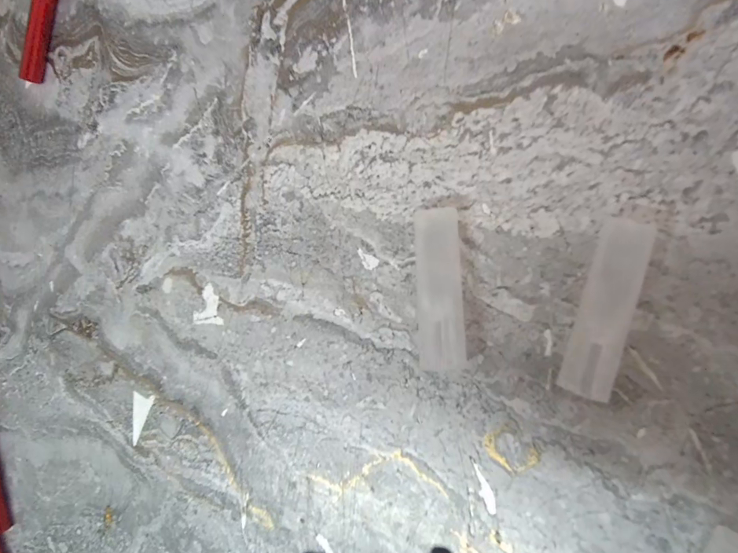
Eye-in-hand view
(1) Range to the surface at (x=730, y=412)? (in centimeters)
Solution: about 12.4 centimeters
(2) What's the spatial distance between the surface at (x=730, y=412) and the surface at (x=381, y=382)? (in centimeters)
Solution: about 9.0 centimeters
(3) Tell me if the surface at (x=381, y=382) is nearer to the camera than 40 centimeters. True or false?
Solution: true
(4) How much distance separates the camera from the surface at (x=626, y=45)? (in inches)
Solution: about 5.1 inches
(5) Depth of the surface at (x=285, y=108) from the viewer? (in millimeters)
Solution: about 169 millimeters
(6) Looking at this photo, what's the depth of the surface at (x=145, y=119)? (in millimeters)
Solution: about 193 millimeters
